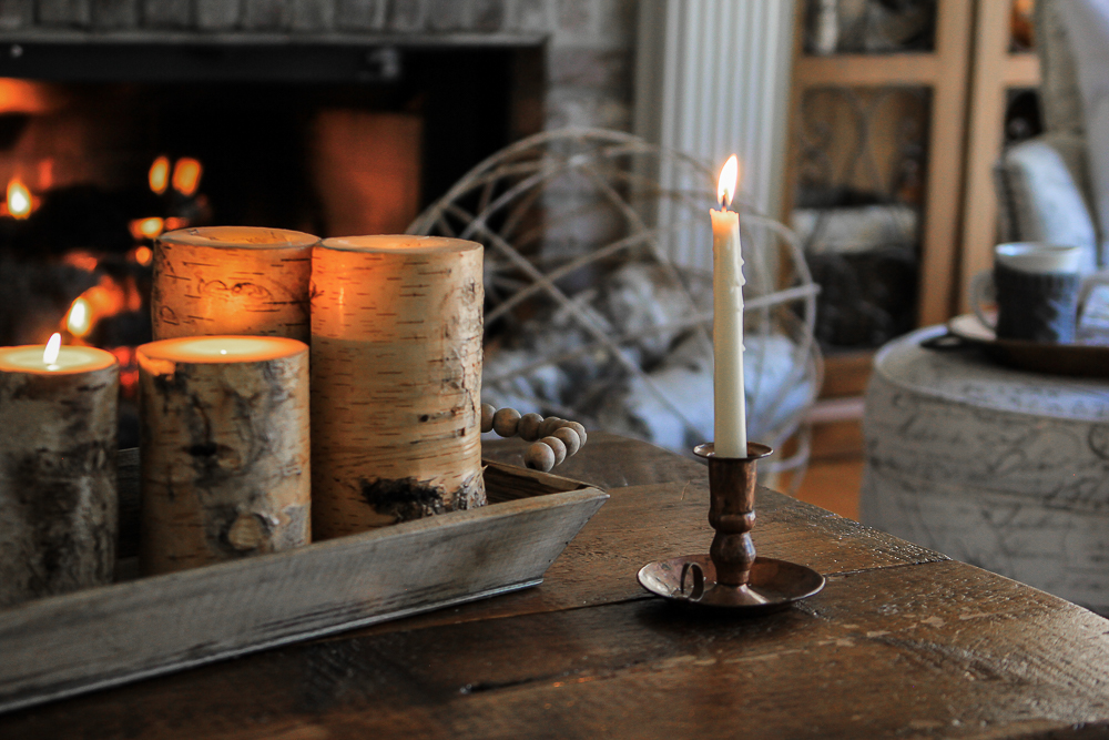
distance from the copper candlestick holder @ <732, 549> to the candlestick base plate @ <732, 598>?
3.0 centimetres or so.

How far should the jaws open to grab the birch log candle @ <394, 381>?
It measures about 10.2 centimetres.

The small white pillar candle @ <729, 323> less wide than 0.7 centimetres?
no

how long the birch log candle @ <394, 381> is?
close to 17.3 centimetres

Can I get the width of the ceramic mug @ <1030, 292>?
12.5 centimetres, roughly.

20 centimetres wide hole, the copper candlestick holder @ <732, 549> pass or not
yes

